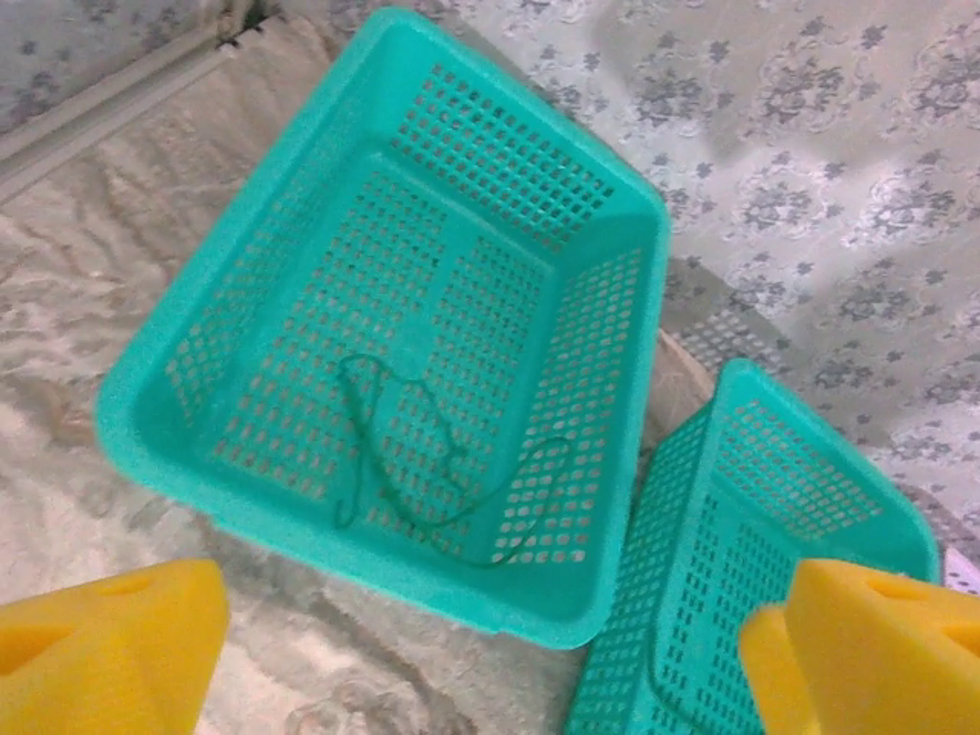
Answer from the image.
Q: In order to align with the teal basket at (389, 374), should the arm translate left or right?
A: Left
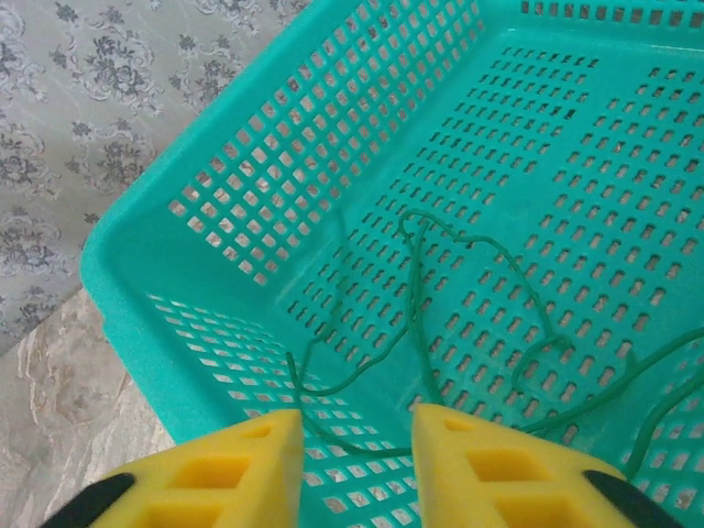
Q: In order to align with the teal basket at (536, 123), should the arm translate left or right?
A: Right
